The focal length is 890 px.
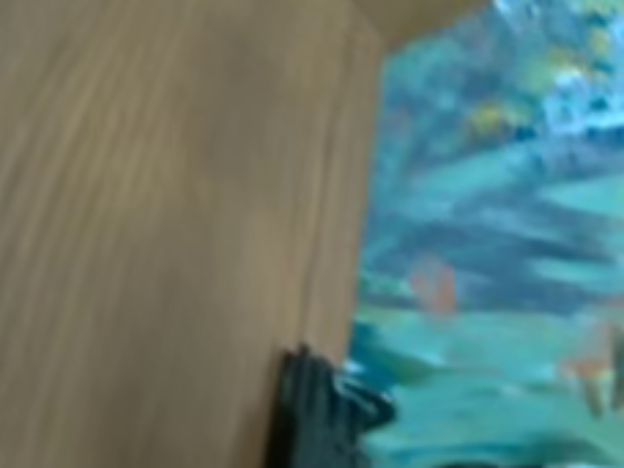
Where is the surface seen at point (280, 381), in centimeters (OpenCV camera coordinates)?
(-1.8, 9.0, 54.1)

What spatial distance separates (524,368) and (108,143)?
0.91m

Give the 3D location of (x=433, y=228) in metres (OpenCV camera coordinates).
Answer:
(0.149, -0.006, 1.069)

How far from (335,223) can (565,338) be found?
650mm

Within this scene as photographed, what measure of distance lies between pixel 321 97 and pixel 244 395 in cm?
28.9

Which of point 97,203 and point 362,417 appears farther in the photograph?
point 362,417

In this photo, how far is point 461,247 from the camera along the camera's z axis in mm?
1089

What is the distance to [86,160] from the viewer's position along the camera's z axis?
0.49m

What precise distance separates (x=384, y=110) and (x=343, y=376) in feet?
1.47

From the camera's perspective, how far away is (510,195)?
3.332 ft

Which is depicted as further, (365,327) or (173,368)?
(365,327)

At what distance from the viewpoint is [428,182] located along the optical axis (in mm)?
1010

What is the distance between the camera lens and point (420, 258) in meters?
1.11

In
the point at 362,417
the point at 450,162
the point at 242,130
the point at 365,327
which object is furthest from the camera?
the point at 365,327

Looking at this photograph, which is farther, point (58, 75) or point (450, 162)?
point (450, 162)

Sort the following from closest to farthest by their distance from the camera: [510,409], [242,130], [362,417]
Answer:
[362,417] < [242,130] < [510,409]

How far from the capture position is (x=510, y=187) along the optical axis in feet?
3.29

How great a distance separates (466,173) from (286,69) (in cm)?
36.9

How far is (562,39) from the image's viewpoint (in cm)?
85.1

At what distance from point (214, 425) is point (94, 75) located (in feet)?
0.69

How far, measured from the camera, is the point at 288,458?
490 mm

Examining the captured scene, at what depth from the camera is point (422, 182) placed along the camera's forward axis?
1.01m

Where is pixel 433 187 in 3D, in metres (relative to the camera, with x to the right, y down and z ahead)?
(0.141, -0.053, 1.017)
